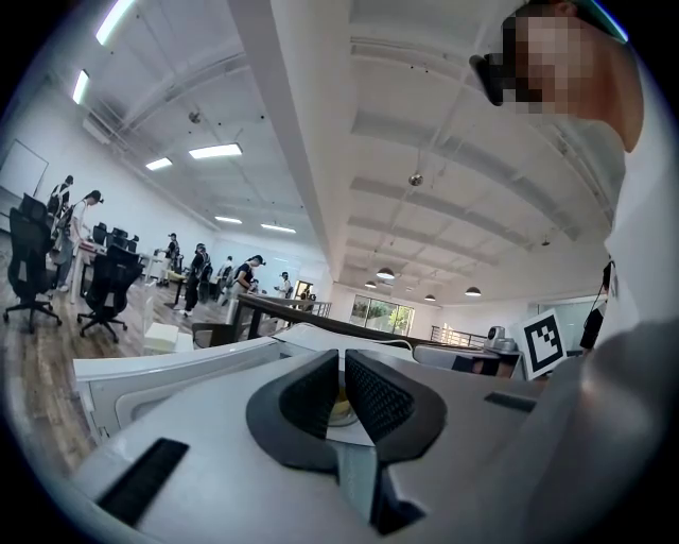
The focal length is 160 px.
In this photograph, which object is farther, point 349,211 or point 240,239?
point 240,239

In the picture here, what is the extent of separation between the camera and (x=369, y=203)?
3738 millimetres

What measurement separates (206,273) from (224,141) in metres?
2.645

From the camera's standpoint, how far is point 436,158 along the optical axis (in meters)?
2.074

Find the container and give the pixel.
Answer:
[340,407]

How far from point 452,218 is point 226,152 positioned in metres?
4.530

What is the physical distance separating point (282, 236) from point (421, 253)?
4.834 meters

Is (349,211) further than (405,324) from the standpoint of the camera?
No

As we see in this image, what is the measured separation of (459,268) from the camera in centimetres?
519.6

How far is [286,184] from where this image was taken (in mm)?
3405

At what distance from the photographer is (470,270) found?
16.614 ft

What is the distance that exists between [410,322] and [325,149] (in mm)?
6075

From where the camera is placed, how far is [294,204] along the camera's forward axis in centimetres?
416.0

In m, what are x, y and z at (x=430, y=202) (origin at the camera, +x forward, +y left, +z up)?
(3.099, -1.972, 1.532)

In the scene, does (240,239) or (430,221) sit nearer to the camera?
(430,221)

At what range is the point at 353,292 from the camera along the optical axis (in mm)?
5934

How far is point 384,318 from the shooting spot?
5.675 m

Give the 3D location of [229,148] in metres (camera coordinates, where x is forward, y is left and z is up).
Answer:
(1.680, 1.580, 1.771)
